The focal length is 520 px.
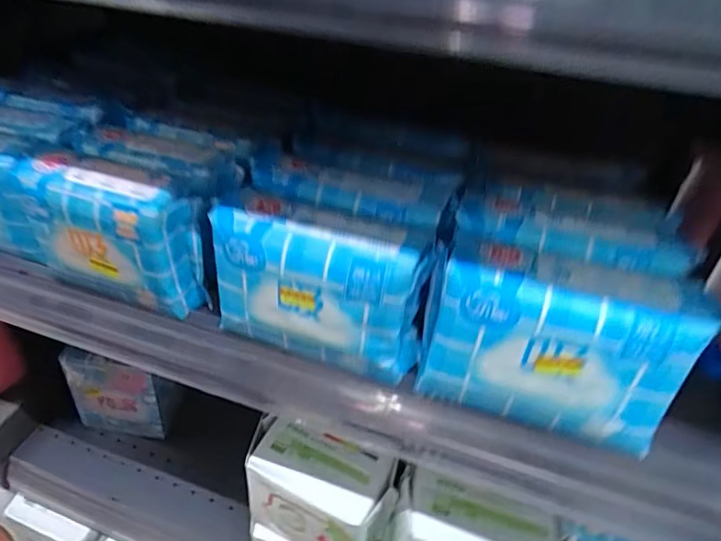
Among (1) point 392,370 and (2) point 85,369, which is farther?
(2) point 85,369

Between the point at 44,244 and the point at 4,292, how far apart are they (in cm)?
7.7

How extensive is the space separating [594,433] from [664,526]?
6.7cm

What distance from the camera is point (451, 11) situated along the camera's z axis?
19.6 cm

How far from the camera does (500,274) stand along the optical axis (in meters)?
0.273

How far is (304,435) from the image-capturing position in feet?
1.478

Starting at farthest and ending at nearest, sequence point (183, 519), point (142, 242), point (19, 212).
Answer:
point (183, 519), point (19, 212), point (142, 242)

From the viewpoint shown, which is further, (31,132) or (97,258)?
(31,132)

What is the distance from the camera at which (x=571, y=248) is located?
0.301 meters

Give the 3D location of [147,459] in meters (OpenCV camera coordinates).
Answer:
(-0.263, 0.233, 0.622)

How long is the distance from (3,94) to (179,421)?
1.404 ft

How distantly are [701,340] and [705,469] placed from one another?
0.093 meters

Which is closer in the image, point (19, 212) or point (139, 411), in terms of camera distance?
point (19, 212)

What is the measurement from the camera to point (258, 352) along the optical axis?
1.120 feet

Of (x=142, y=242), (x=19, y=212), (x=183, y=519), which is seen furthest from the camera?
(x=183, y=519)

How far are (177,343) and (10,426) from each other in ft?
1.447

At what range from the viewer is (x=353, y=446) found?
17.60 inches

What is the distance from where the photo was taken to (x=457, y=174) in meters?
0.368

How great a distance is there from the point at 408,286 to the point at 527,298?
2.32 inches

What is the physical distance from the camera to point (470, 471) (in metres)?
0.325

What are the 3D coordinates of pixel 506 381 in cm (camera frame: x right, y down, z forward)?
(7.8, 6.0, 29.0)

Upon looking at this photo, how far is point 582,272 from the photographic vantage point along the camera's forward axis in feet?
0.941

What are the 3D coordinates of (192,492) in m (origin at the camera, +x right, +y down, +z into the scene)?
(-0.198, 0.261, 0.598)
